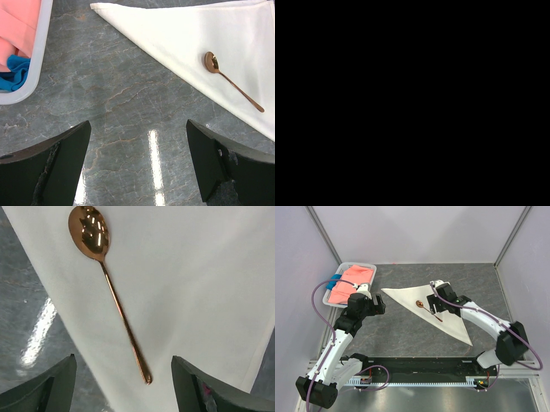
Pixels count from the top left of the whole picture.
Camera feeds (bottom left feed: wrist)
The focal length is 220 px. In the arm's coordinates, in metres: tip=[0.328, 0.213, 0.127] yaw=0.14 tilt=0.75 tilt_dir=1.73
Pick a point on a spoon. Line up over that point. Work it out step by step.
Spoon: at (116, 305)
Going straight down, the gripper lands at: (126, 337)
Offset right in the image ≈ -0.011 m
Offset up in the image ≈ 0.039 m
Image right, in the arm's axes = (cos(yaw), sin(yaw)) = (cos(0.14), sin(0.14)) = (0.990, 0.140)
Image up, in the arm's axes = (-sin(yaw), cos(yaw)) = (-0.140, 0.990)
Move = offset right × image right + offset up × image up = -0.011 × (0.990, 0.140) + 0.039 × (-0.140, 0.990) = (-0.016, 0.037) m
New position = tip + move = (0.328, 0.213) + (-0.016, 0.037) = (0.312, 0.250) m
Length of the move = √((-0.016)² + 0.037²) = 0.040 m
Lined up to begin with (within 0.02 m)? 0.040 ≥ 0.02, so no
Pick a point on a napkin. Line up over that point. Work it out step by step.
Napkin: at (188, 279)
Going straight down, the gripper lands at: (126, 337)
Offset right in the image ≈ 0.072 m
Offset up in the image ≈ 0.067 m
Image right, in the arm's axes = (cos(yaw), sin(yaw)) = (cos(0.14), sin(0.14)) = (0.990, 0.140)
Image up, in the arm's axes = (-sin(yaw), cos(yaw)) = (-0.140, 0.990)
Move = offset right × image right + offset up × image up = 0.072 × (0.990, 0.140) + 0.067 × (-0.140, 0.990) = (0.062, 0.076) m
New position = tip + move = (0.328, 0.213) + (0.062, 0.076) = (0.390, 0.289) m
Length of the move = √(0.062² + 0.076²) = 0.098 m
Lined up to begin with (within 0.02 m)? 0.098 ≥ 0.02, so no
